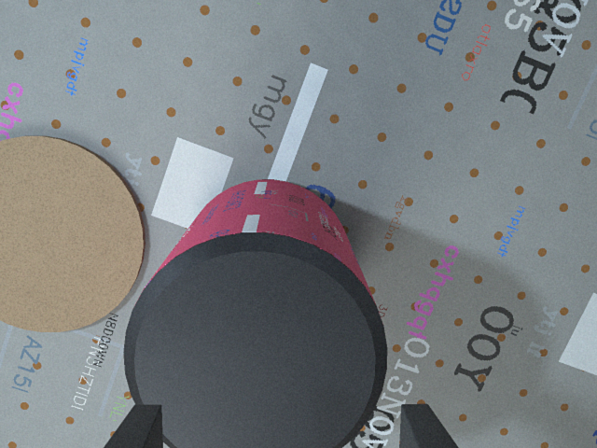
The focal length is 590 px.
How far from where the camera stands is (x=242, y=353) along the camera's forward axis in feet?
0.527

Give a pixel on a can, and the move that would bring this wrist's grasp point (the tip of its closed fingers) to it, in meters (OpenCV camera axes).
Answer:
(258,328), offset (-0.007, -0.015, 0.041)

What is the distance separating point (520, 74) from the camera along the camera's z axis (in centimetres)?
25.4

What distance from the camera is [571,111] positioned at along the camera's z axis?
258 mm

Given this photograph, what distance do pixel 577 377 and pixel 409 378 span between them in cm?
8.2

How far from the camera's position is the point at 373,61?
251mm

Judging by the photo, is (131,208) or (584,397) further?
(584,397)

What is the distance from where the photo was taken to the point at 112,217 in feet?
0.851

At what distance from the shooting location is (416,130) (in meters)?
0.258

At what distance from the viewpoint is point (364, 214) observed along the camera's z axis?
0.871ft

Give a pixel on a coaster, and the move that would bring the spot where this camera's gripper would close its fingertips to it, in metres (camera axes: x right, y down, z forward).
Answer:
[63, 235], offset (-0.100, -0.038, 0.142)

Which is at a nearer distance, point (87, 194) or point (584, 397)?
point (87, 194)

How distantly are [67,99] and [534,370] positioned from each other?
24.7 centimetres

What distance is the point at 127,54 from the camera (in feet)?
0.816

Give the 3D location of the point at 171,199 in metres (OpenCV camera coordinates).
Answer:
(-0.057, -0.011, 0.262)

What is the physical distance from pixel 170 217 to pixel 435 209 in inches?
4.69

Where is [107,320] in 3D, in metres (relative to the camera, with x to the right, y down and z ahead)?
(-0.089, 0.045, 0.274)

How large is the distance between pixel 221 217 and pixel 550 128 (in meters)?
0.159
